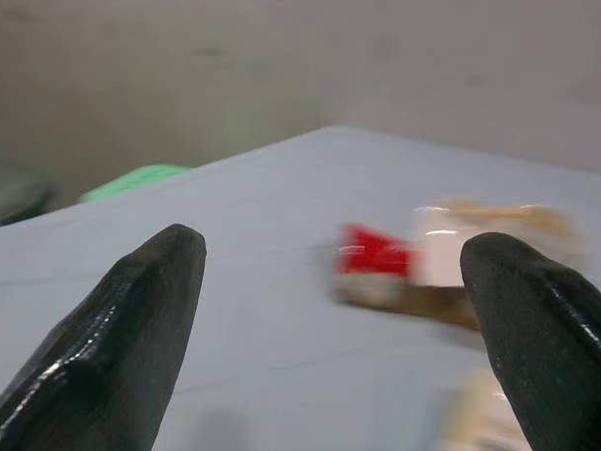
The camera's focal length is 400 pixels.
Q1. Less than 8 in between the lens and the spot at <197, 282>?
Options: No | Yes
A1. Yes

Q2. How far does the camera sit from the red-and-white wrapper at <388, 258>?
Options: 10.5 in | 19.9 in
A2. 10.5 in

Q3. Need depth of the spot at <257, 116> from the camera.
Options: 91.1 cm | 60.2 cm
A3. 91.1 cm

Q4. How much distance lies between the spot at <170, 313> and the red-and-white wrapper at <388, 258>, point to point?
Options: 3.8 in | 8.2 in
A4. 8.2 in

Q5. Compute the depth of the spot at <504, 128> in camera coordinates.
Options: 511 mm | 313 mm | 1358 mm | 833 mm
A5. 833 mm

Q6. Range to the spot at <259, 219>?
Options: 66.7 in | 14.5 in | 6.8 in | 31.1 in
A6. 14.5 in

